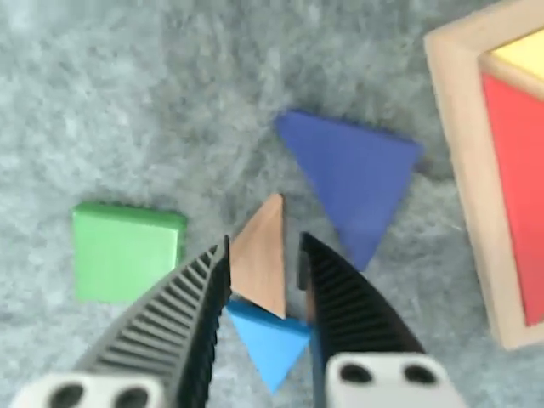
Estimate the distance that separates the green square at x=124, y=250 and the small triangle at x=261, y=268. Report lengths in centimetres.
4.3 centimetres
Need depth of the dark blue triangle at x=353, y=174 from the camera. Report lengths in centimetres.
10.6 centimetres
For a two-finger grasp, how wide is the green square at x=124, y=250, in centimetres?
3.2 centimetres
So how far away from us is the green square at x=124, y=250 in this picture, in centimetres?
11.9 centimetres
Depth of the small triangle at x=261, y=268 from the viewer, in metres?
0.125 metres
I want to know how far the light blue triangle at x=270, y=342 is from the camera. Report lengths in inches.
5.3 inches
